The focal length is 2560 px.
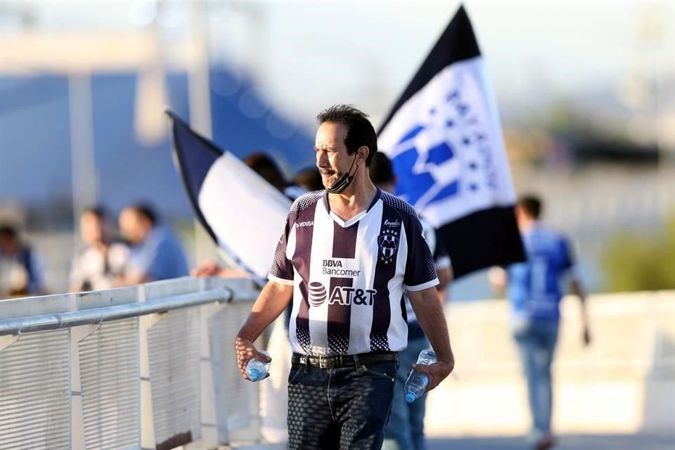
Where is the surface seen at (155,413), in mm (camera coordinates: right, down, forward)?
(-906, 937, 12750)

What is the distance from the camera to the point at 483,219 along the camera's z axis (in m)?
16.9

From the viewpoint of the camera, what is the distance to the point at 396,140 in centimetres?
1706

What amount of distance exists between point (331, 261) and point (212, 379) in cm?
477

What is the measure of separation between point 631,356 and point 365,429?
20.5 m

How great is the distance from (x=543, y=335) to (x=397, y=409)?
8670mm

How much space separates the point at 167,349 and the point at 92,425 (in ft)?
5.67

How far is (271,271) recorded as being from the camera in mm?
10211

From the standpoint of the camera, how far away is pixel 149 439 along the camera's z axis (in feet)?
41.2

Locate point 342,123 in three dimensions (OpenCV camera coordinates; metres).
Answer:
(0.02, -0.38, 9.68)

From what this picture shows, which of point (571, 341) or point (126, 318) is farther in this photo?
point (571, 341)

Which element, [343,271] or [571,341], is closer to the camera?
[343,271]

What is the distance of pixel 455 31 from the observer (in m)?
17.5

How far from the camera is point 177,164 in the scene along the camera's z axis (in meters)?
15.6

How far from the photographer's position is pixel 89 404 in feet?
37.4

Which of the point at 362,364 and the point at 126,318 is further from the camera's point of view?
the point at 126,318

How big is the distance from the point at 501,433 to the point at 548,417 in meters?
3.62

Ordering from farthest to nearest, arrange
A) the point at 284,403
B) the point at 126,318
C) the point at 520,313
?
the point at 520,313, the point at 284,403, the point at 126,318

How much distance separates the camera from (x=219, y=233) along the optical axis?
15102mm

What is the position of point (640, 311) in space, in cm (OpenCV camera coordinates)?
(333, 95, 2816)

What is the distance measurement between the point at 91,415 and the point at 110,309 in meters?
0.48

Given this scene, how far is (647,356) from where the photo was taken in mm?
27375

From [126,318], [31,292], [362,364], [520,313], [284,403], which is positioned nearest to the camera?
[362,364]
